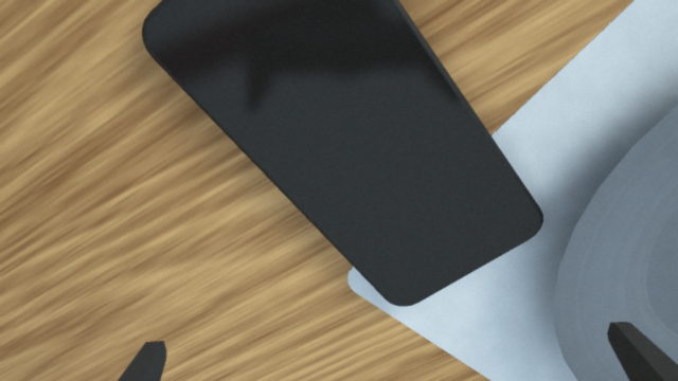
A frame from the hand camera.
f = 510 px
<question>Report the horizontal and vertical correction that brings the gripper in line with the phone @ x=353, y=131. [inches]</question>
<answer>left by 0.2 inches, up by 0.8 inches</answer>
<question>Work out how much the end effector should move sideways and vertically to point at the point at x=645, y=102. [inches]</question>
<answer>right by 4.1 inches, up by 1.1 inches</answer>
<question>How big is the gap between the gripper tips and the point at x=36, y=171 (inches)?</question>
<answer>about 6.2 inches</answer>
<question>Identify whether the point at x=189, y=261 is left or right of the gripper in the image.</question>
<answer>left</answer>
